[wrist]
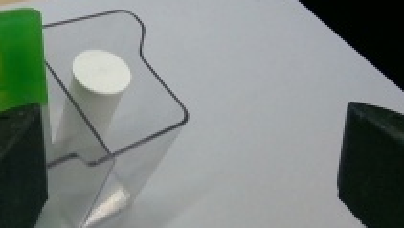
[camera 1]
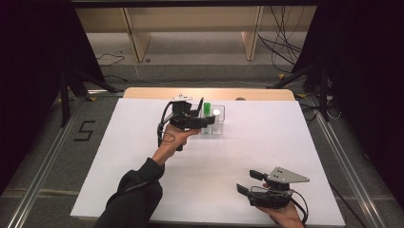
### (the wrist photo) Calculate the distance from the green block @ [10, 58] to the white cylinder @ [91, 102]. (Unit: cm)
4.2 cm

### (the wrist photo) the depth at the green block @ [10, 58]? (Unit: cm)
14.7 cm

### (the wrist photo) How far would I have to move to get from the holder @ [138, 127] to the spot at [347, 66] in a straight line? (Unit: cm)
31.1 cm

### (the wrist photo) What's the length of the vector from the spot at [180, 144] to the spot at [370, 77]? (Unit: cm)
25.6 cm

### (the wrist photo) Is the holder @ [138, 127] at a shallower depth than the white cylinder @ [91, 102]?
no

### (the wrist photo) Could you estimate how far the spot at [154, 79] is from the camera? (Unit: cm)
19.9 cm

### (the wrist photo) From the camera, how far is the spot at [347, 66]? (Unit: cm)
45.2 cm

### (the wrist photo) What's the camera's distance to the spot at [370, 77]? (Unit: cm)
45.5 cm

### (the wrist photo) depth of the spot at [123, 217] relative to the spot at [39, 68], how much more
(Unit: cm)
8.8 cm

